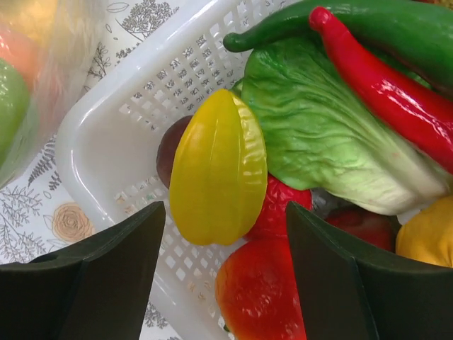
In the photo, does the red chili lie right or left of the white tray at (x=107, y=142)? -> right
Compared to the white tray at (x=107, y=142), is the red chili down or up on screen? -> up
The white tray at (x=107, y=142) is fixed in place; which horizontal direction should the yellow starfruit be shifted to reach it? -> left
